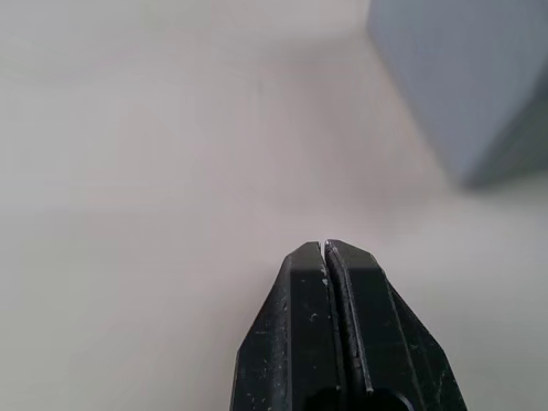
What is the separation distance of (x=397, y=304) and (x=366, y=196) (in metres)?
0.050

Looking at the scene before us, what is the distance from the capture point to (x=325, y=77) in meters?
0.135

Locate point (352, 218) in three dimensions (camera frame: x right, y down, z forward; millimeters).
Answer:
(20, 3, 111)

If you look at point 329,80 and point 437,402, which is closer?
point 437,402

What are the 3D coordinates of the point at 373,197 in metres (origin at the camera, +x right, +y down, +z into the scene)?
(0.026, -0.002, 0.114)

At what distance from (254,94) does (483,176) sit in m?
0.069

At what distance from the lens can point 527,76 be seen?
3.05 inches

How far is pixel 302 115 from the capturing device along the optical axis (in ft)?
0.421

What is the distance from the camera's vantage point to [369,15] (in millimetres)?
139

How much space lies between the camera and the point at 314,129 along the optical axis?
0.126 metres

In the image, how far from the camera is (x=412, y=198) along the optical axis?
114mm

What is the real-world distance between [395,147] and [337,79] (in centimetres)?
2.9

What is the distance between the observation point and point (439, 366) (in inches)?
2.36

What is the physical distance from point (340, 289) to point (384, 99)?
0.077m

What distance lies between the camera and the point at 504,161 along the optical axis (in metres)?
0.103

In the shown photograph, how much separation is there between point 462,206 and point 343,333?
0.062m

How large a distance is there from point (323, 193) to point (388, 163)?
21mm

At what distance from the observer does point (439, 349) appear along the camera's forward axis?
0.204ft

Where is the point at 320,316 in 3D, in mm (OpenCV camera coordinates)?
(7, 17, 66)
